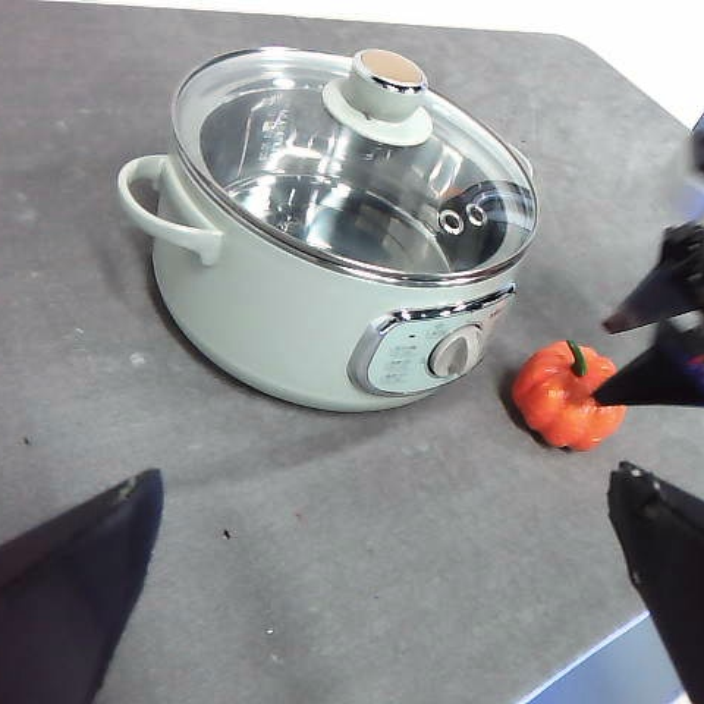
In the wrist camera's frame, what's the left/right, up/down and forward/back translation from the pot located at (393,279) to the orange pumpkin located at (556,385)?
11.6 centimeters to the right, 6.2 centimeters down and 11.9 centimeters forward
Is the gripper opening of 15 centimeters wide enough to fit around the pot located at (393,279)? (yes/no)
No
